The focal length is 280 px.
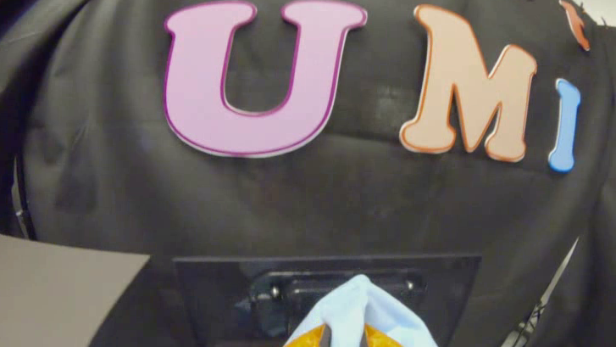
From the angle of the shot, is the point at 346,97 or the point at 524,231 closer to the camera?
the point at 346,97

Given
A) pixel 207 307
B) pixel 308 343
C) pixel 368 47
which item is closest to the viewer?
pixel 308 343

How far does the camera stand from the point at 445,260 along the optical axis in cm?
26.9

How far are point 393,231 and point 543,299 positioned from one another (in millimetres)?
832

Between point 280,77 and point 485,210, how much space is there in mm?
485

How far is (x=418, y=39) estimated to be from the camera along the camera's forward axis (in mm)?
385

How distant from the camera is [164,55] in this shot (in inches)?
14.87

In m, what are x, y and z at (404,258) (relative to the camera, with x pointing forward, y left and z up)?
(0.262, -0.099, -0.099)

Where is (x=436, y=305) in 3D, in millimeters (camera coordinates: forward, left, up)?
(276, -155, -181)

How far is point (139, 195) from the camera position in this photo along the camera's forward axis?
428mm

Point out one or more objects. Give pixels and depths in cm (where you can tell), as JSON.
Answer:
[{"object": "light blue shirt", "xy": [359, 305]}, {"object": "dark upright panel", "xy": [211, 301], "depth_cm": 25.0}]

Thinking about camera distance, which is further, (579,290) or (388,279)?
(579,290)

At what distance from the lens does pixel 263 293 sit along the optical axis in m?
0.253

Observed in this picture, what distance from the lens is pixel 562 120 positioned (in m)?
0.455

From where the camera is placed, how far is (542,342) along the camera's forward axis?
0.614 meters

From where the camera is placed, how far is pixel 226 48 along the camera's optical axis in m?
0.380

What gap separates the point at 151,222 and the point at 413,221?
48.3 cm

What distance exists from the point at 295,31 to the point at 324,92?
0.126m
